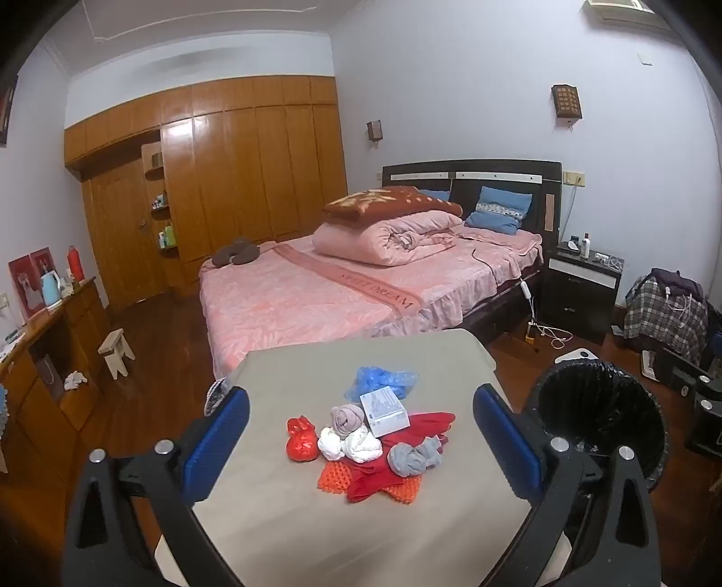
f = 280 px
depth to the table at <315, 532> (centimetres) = 26.9
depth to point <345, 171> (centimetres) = 344.6
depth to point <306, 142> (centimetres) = 301.1
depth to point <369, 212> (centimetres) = 120.4
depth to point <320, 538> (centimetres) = 26.0
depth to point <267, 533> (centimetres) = 26.5
